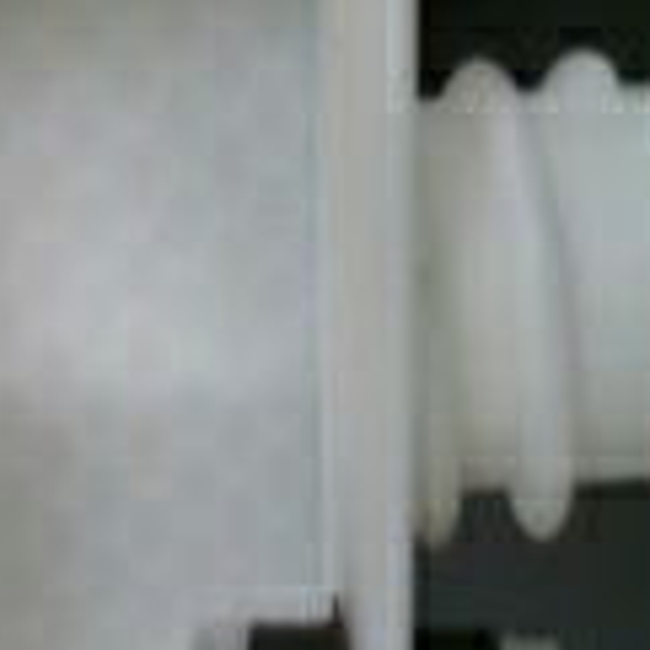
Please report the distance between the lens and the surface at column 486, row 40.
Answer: The photo places the surface at column 486, row 40 at a depth of 10.8 centimeters.
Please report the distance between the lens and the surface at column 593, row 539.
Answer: The photo places the surface at column 593, row 539 at a depth of 12.6 centimeters.
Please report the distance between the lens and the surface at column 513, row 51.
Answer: The photo places the surface at column 513, row 51 at a depth of 10.9 centimeters.
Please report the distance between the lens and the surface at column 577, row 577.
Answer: The photo places the surface at column 577, row 577 at a depth of 12.7 centimeters.
